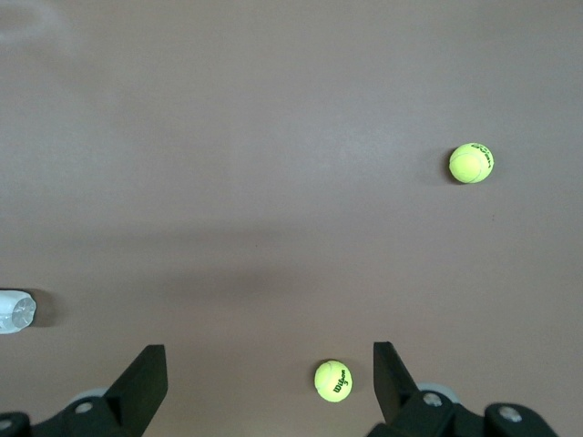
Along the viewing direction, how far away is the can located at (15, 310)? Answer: 62.9 centimetres
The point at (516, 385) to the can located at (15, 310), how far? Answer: 94.2 centimetres
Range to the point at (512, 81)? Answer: 60.1 centimetres
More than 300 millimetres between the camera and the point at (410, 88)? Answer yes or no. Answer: Yes
